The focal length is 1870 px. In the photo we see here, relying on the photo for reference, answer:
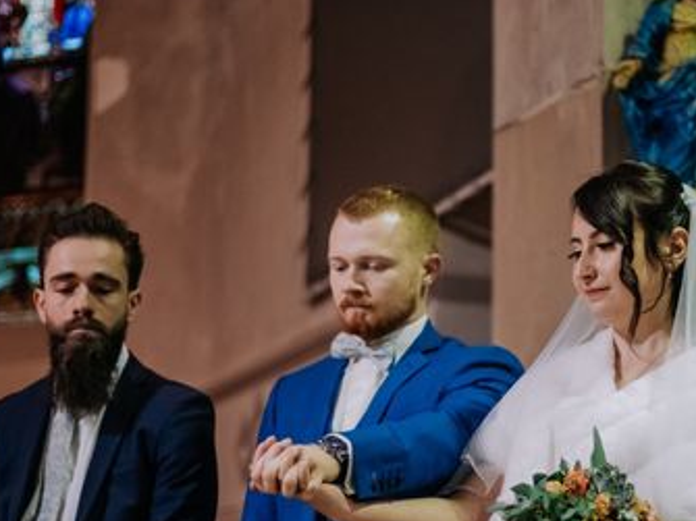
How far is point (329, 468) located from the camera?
3582 millimetres

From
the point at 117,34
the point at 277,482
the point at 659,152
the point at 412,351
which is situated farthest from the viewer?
the point at 117,34

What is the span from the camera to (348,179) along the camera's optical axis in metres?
9.06

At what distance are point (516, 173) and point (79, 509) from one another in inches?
132

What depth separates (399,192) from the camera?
4246mm

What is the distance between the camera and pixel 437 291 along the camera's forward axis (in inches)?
330

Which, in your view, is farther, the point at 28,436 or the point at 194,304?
the point at 194,304

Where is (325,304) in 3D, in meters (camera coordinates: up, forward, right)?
(-0.21, 9.02, -0.11)

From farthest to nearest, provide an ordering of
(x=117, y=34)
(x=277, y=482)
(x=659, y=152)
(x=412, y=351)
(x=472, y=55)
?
(x=117, y=34)
(x=472, y=55)
(x=659, y=152)
(x=412, y=351)
(x=277, y=482)

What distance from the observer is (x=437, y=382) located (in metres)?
4.08

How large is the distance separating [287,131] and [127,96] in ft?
3.76

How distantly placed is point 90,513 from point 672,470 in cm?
143

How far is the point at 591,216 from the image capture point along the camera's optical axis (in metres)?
3.76

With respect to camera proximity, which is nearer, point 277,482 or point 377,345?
point 277,482

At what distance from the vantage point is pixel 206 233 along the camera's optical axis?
31.9 ft

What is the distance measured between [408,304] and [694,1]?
2.64 m

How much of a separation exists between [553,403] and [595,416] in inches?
6.3

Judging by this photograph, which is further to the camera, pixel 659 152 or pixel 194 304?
pixel 194 304

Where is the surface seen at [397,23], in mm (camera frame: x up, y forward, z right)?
(1139, 9055, 241)

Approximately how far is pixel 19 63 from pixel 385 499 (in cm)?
748

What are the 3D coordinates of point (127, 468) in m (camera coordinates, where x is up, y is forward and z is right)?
(-0.48, 4.32, -0.50)

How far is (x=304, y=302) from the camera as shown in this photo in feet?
30.1

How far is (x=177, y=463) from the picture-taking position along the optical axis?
4.30 metres
